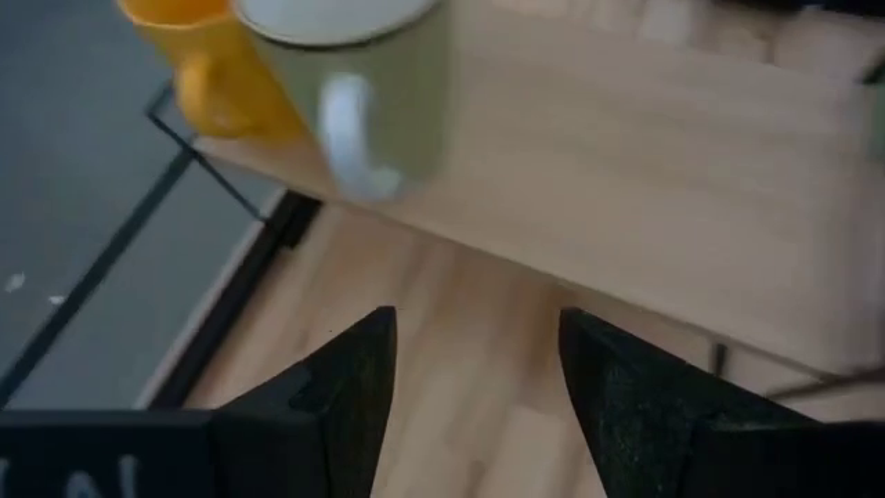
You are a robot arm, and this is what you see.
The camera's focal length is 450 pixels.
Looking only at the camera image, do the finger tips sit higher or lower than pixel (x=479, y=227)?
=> Lower.
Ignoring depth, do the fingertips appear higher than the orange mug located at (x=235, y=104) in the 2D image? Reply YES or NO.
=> NO.
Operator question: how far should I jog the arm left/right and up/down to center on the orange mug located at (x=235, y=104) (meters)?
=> Left: 0.128m; up: 0.049m.
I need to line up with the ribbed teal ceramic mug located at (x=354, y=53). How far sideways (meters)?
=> Left: 0.045m.
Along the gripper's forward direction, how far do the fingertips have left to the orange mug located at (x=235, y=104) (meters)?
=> About 0.164m.
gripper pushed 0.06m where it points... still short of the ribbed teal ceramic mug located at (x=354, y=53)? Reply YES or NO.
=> YES.
